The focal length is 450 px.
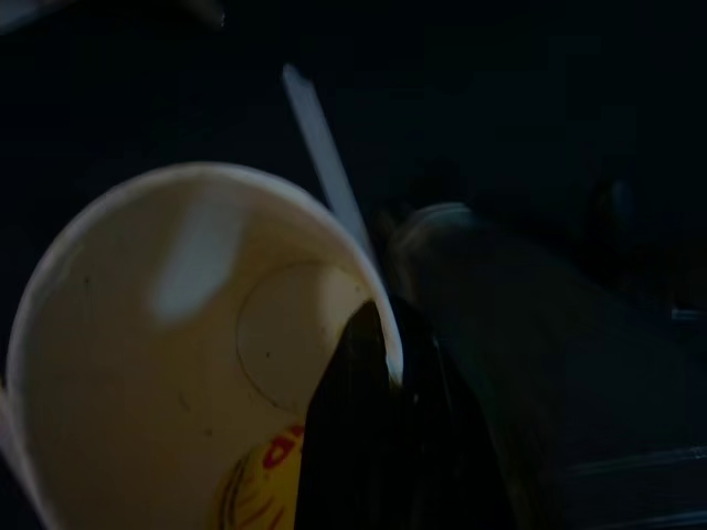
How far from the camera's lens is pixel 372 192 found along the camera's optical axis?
585 millimetres

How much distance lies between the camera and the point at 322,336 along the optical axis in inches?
5.63

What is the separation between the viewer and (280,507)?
104mm

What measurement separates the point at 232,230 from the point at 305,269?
35 mm

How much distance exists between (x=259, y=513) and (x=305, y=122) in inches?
21.48

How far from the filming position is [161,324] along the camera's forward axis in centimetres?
11.9

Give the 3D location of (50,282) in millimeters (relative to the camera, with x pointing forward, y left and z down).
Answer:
(77, 53, 3)

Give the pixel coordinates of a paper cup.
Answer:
[188,363]

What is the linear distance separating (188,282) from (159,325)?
0.044 feet

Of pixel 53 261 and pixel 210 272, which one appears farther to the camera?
pixel 210 272

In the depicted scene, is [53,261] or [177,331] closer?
[53,261]

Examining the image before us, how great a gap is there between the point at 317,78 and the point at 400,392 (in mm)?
576

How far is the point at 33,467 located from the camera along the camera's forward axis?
0.247 ft

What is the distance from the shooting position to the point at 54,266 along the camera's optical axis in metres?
0.076

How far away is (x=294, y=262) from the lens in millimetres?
140

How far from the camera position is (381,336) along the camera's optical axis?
79 mm

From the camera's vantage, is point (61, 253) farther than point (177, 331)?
No

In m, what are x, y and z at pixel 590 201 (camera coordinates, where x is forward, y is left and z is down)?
(0.548, -0.284, -0.077)
